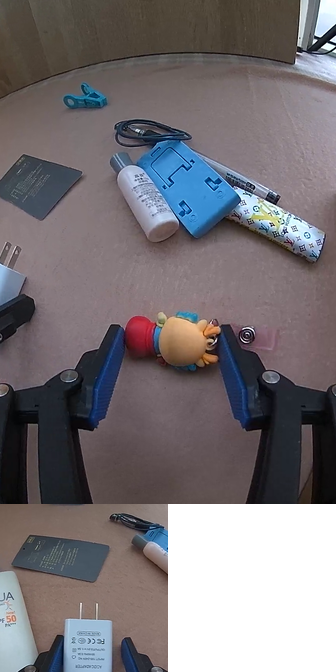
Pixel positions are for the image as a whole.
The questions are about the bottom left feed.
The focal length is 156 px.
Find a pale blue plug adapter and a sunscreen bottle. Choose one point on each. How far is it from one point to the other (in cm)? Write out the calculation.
Pale blue plug adapter: pixel (88, 651), depth ≈ 10.2 cm
Sunscreen bottle: pixel (2, 624), depth ≈ 9.9 cm
Offset across the image ≈ 6.6 cm
Depth offset = 10.2 − 9.9 = 0.3 cm
Straight-line distance = √(offset across the image² + depth offset²) = √(6.6² + 0.3²) = 6.6 cm
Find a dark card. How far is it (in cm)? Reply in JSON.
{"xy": [62, 558], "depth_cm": 15.8}
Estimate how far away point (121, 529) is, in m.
0.185
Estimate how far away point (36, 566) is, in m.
0.151
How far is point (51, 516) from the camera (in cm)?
18.7
